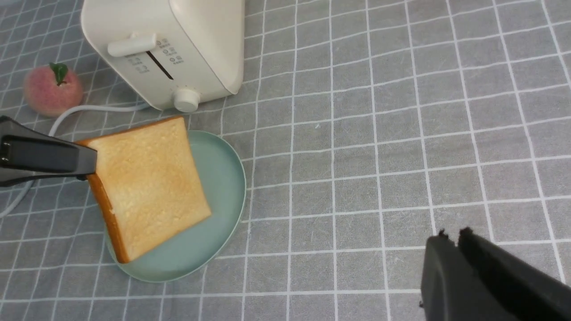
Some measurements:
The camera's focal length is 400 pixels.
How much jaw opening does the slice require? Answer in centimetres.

9.6

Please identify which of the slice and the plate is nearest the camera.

slice

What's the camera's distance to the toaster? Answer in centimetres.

42.3

